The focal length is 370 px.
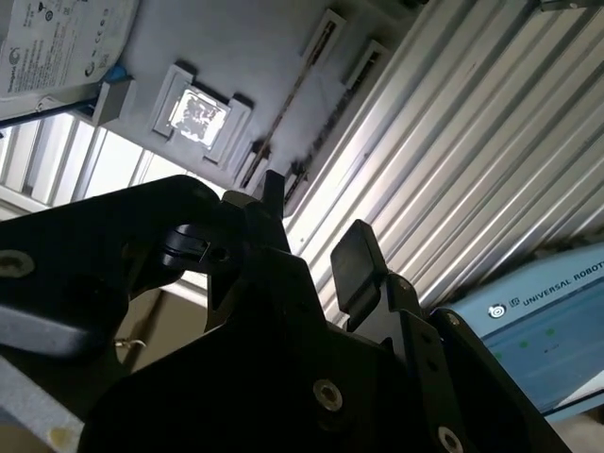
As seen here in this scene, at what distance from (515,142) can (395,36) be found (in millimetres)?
139

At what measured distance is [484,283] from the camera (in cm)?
38.2

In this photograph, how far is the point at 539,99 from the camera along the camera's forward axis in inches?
11.75

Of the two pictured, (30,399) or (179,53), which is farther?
(179,53)

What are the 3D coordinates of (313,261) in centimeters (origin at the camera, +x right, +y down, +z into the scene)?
(1.2, 3.5, 36.5)

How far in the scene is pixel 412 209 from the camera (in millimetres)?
341

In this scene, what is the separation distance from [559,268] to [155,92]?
0.377 meters

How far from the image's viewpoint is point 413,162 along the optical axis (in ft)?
1.053

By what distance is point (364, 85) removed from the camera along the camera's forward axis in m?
0.281

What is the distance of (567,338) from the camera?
1.237ft

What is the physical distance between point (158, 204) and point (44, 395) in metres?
0.049

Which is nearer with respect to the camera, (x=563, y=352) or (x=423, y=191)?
(x=423, y=191)

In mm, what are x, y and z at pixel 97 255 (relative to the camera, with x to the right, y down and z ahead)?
(-40, 6, 73)

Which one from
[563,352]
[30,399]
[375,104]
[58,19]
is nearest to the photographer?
[30,399]

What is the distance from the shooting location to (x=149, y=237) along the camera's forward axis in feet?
0.279

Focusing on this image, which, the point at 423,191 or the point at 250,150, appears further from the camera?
the point at 423,191

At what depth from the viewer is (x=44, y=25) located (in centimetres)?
17.5

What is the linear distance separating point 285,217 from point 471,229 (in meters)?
0.177

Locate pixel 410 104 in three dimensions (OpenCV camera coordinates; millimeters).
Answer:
(87, -98, 298)

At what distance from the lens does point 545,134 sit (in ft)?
1.023

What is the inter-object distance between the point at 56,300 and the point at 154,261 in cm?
3.1

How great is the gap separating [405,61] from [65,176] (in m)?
0.297

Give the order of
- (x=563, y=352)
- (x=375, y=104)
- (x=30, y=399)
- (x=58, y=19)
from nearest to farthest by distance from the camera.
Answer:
(x=30, y=399), (x=58, y=19), (x=375, y=104), (x=563, y=352)
